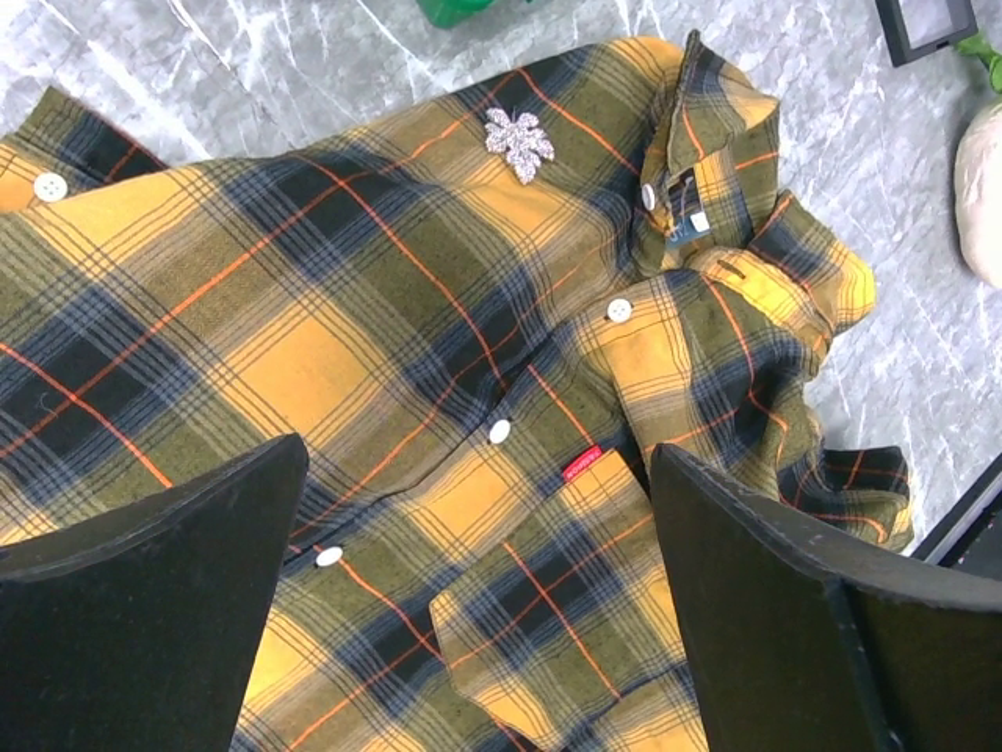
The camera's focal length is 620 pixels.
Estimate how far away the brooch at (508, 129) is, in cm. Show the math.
Physical span ≈ 3.7 cm
Opposite edges: (488, 109), (540, 162)
Apparent span = sqrt((540 - 488)^2 + (162 - 109)^2) = 74 px
Depth = focal length * physical span / apparent span = 620 * 3.7 / 74 = 31.0 cm
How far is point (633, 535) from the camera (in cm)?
33.7
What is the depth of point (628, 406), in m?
0.32
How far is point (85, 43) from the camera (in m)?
0.27
